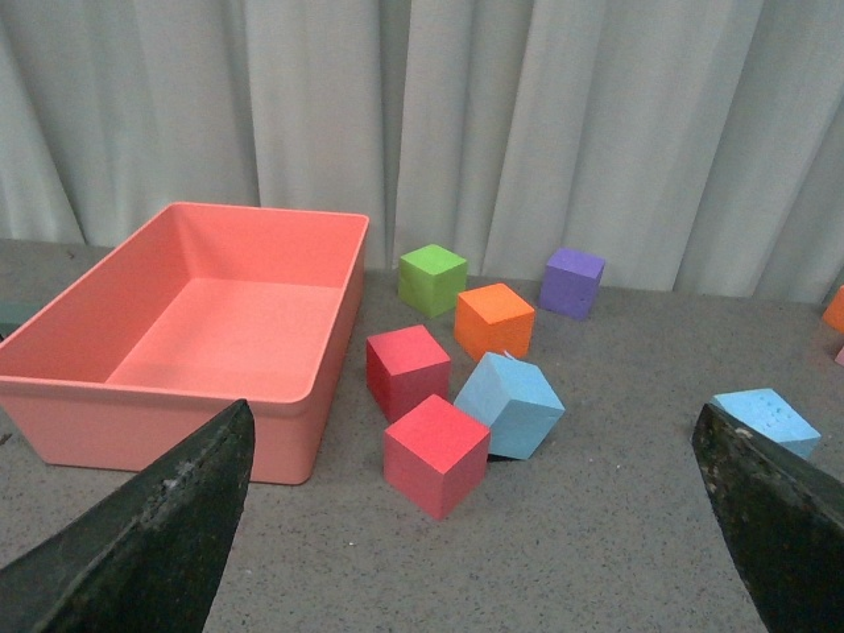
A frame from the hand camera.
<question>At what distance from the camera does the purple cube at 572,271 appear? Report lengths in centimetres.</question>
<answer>about 62.7 centimetres</answer>
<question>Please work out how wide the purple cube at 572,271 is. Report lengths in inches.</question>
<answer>about 2.6 inches</answer>
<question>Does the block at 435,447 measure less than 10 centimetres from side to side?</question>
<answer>yes</answer>
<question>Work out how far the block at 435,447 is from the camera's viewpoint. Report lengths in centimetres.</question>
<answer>about 39.0 centimetres</answer>
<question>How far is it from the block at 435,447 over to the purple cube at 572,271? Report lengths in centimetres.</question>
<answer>about 33.0 centimetres</answer>
